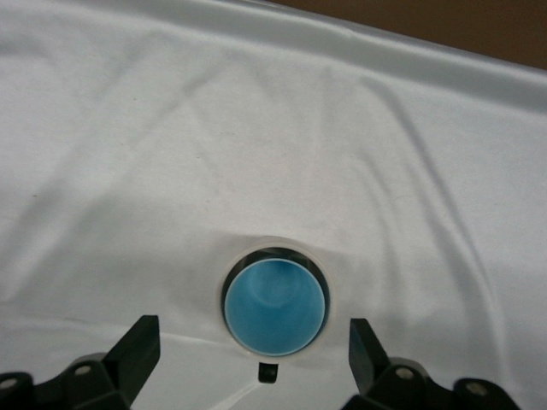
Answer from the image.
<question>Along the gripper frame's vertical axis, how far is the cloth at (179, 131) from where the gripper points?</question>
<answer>up by 12.5cm</answer>
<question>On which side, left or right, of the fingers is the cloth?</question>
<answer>left</answer>
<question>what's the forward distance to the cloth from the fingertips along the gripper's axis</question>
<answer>18.3cm</answer>
